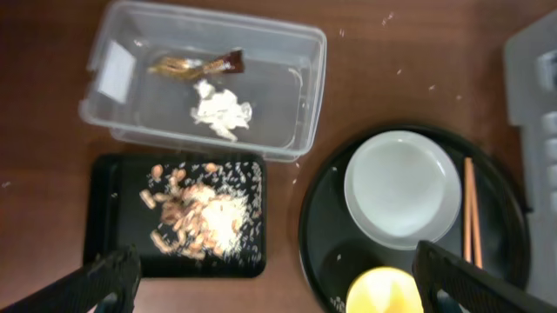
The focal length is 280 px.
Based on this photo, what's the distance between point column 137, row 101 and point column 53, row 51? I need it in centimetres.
My estimate is 18.7 centimetres.
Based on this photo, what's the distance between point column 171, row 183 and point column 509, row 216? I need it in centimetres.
My estimate is 55.7 centimetres.
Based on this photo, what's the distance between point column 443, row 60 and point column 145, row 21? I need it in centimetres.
My estimate is 51.3 centimetres.
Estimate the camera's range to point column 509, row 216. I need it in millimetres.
That's 458 millimetres.
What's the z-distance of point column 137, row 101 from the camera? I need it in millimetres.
Roughly 476 millimetres.
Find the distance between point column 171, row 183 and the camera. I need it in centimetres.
Roughly 46.1 centimetres from the viewpoint.
